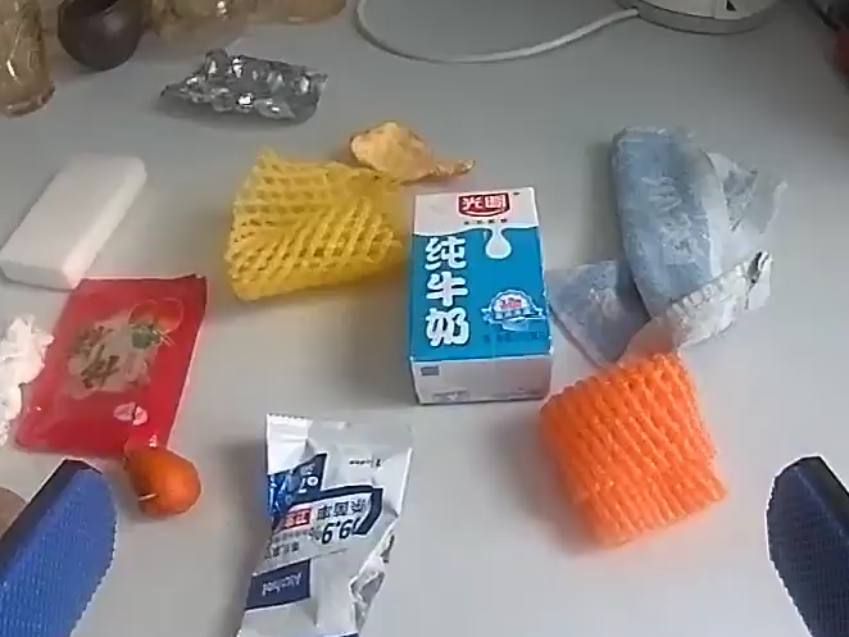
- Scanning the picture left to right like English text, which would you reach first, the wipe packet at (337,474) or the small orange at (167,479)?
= the small orange
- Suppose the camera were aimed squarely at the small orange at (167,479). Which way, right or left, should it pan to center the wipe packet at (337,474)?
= right
